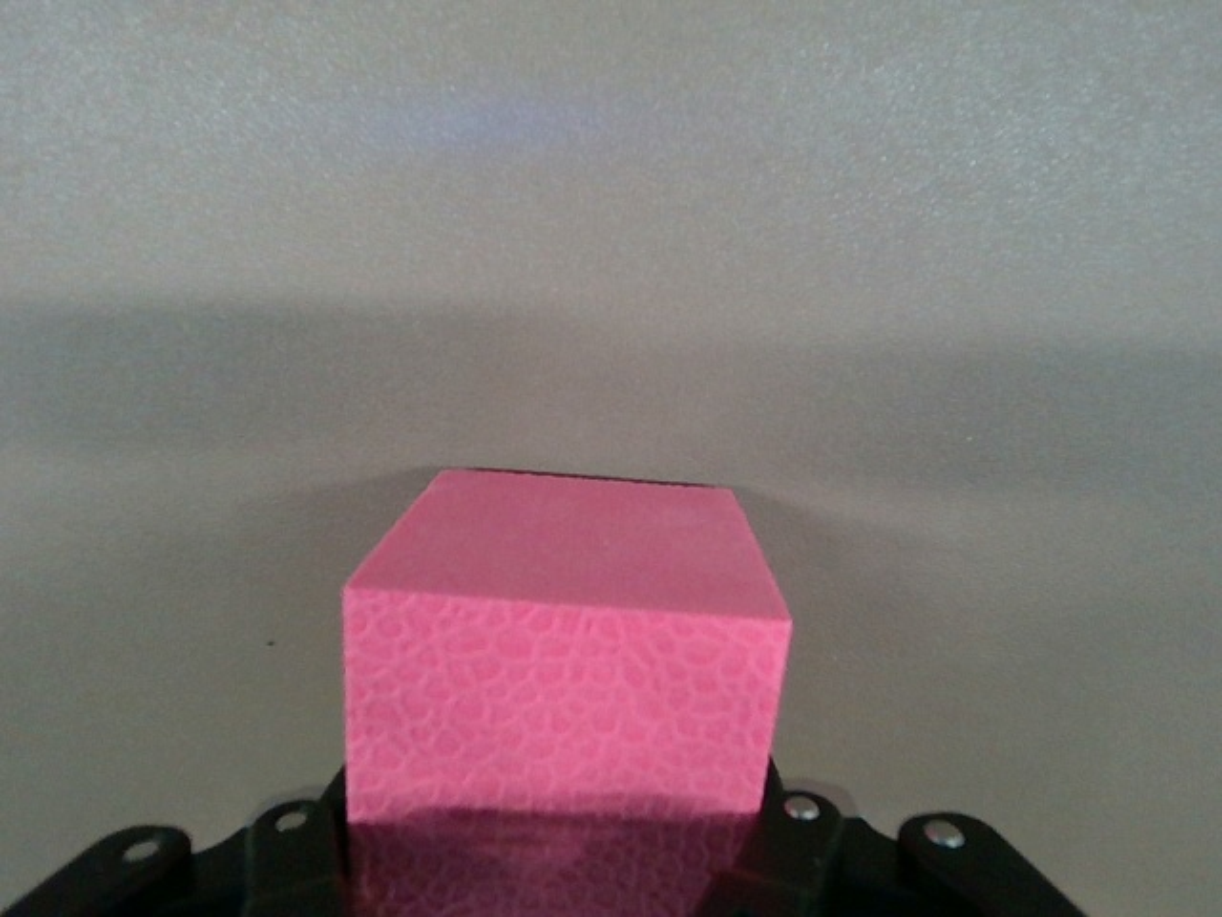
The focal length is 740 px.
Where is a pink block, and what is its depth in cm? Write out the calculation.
Position in the image: (566, 644)
Edge pixels: (346, 694), (778, 694)
Size in pixels = 778 - 346 = 432 px
Actual size ~ 5.7 cm
Depth = focal length * actual size / size in pixels = 740 * 5.7 / 432 = 9.8 cm
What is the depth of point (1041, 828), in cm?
18.5
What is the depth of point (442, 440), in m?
0.16
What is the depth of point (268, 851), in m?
0.10
